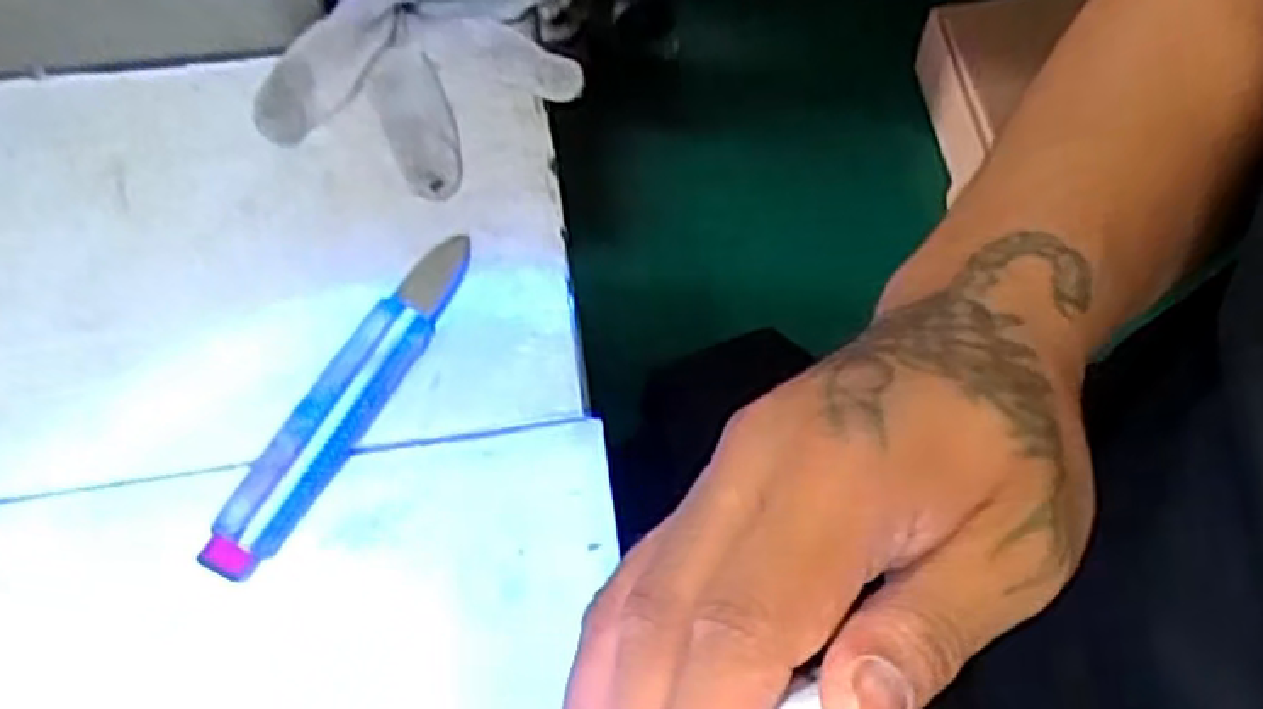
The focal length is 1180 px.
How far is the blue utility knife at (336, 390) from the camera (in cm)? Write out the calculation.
Edge pixels: (469, 239), (214, 574)
Real span across the view ≈ 16.6 cm
Span in pixels = √((469 − 214)² + (574 − 239)²) = 421 px
Distance = focal length × real span ÷ span in pixels = 1180 × 16.6 ÷ 421 = 46.5 cm
